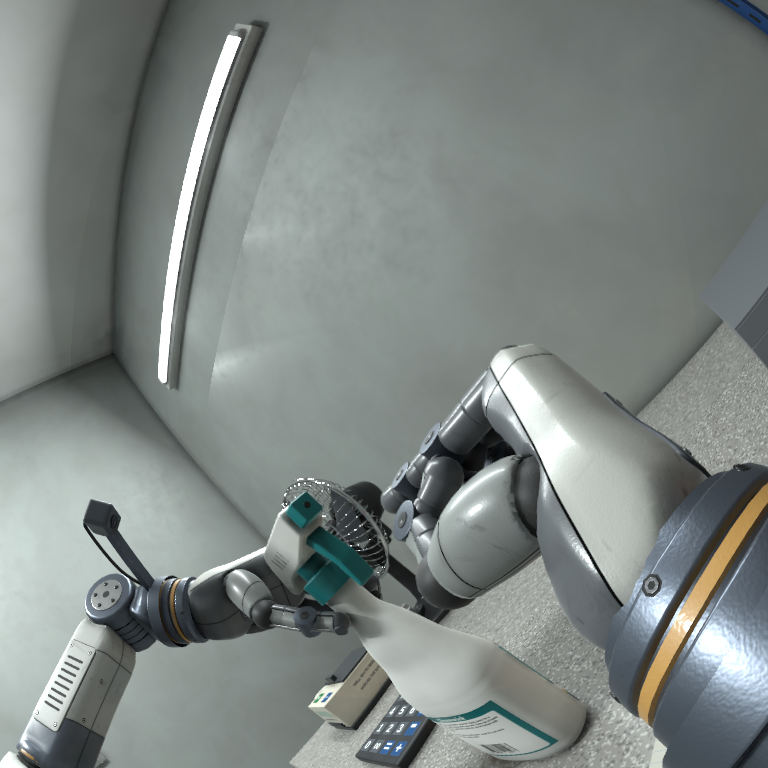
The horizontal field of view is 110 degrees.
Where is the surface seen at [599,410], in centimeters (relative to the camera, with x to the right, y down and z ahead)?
(5.4, 0.7, 9.0)

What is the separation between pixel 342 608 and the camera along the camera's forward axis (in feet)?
0.791

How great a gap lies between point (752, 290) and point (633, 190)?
0.281 m

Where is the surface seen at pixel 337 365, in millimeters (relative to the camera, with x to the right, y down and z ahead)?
(-102, -40, 867)

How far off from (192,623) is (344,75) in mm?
847

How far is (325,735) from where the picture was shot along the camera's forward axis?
0.533m

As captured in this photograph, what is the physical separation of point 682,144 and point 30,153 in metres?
1.606

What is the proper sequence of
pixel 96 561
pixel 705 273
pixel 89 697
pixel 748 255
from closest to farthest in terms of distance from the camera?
pixel 89 697 < pixel 748 255 < pixel 705 273 < pixel 96 561

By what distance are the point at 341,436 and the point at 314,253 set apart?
0.428 m

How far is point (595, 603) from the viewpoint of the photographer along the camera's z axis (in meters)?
0.061

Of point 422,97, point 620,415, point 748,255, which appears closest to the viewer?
point 620,415

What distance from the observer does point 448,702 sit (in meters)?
0.200

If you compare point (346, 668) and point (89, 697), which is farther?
point (346, 668)

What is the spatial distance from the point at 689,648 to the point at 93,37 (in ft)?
4.999

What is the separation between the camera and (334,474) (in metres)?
1.016

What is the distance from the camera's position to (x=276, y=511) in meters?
1.267

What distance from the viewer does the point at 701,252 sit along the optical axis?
42.1 cm

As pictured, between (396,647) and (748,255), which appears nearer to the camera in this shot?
(396,647)

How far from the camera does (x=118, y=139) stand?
0.984 m

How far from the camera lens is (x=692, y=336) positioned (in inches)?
18.52

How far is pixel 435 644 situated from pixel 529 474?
19.2 centimetres

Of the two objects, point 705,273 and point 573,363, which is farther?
point 573,363

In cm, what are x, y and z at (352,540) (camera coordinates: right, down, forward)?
(-5.9, 29.2, 70.5)
